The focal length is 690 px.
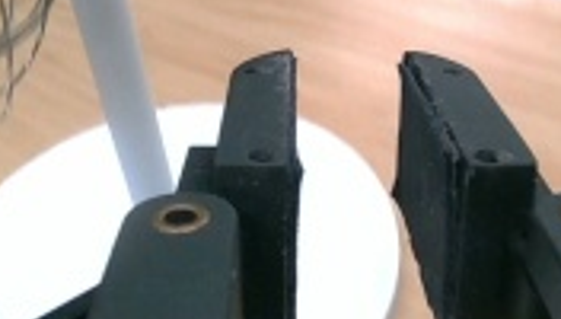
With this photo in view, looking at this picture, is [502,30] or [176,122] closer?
[176,122]

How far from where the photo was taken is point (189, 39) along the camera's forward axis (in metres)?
0.471

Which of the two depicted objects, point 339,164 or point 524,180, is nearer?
point 524,180

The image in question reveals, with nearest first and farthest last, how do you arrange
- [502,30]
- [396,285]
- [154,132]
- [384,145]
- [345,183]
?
[154,132] < [396,285] < [345,183] < [384,145] < [502,30]

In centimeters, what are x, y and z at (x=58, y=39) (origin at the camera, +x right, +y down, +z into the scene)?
(-15.6, -8.5, 48.8)

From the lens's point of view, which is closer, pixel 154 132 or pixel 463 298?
pixel 463 298

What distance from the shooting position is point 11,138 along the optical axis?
408 mm

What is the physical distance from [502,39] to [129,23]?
0.278 meters

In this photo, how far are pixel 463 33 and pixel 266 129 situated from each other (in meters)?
0.389

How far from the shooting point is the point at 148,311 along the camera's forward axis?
6.2 cm

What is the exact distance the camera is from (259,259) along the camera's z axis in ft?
0.272

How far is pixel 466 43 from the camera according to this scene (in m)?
0.438

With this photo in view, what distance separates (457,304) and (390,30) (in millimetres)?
392

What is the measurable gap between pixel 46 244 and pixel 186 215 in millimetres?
272

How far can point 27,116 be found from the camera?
0.422m

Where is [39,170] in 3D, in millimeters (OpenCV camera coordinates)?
(-124, 5, 366)

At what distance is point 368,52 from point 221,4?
129mm

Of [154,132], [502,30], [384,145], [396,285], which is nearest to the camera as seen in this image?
[154,132]

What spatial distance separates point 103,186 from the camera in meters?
0.352

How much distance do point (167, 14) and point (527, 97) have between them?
0.858 ft

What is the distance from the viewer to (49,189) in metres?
0.354

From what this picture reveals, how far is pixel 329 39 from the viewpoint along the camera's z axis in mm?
455

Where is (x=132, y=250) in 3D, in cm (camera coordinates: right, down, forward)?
(-1.4, 0.9, 6.9)
